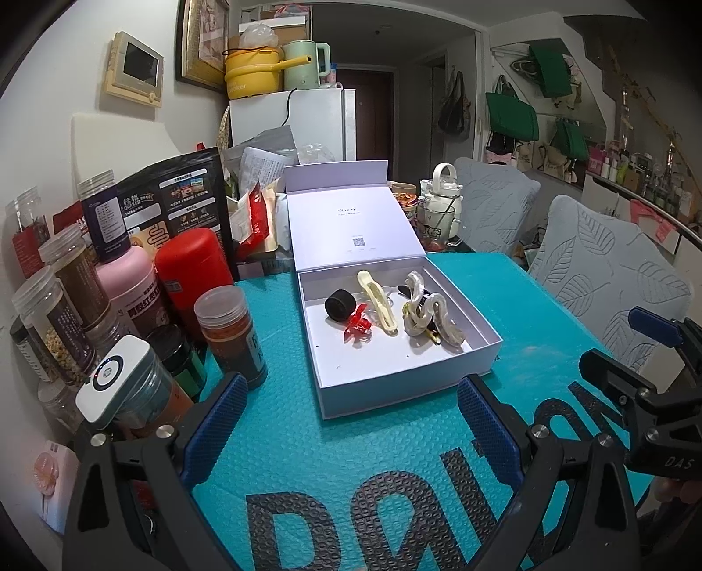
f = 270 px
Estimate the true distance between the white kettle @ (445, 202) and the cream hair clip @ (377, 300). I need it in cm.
Just about 35.9 cm.
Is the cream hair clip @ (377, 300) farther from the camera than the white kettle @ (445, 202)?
no
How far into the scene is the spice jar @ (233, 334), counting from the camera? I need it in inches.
9.9 in from the camera.
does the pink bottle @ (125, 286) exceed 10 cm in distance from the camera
yes
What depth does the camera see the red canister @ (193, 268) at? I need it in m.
Approximately 0.301 m.
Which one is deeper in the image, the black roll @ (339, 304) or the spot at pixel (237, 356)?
The black roll @ (339, 304) is the farther one.
